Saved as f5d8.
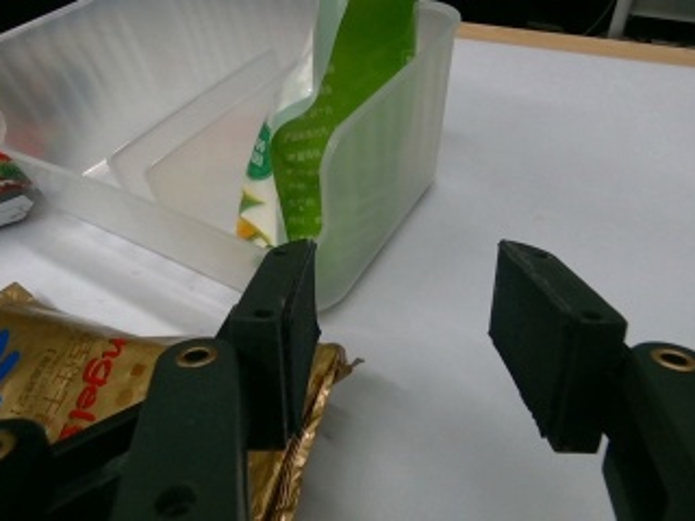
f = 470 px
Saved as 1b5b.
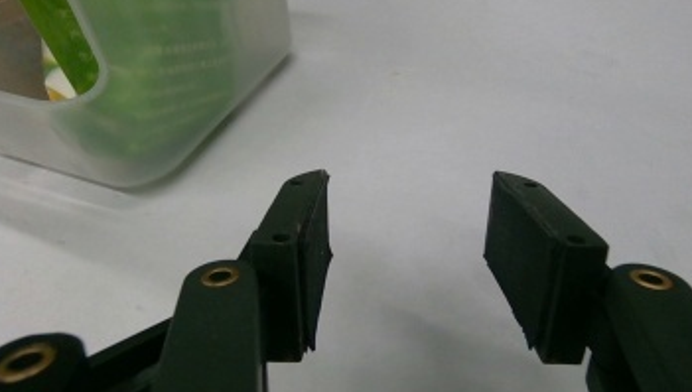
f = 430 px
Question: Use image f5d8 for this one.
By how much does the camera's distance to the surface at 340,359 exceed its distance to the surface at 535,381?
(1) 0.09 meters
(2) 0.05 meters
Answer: (1)

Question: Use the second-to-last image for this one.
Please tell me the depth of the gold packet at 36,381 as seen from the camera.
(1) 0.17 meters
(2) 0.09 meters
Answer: (1)

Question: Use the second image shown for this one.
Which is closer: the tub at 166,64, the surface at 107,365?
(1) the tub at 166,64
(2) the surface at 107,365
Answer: (2)

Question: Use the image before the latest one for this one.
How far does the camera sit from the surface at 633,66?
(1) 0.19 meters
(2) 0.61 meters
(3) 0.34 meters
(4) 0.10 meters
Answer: (3)

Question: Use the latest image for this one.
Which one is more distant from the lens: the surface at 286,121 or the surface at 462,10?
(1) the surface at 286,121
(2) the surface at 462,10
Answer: (2)

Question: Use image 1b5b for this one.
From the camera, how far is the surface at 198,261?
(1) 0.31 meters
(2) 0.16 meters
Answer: (2)

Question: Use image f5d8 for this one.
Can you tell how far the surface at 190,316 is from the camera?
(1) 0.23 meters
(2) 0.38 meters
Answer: (1)

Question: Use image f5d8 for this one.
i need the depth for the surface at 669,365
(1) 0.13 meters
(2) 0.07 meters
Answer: (2)

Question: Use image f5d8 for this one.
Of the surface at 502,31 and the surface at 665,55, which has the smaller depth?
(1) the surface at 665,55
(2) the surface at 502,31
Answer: (1)

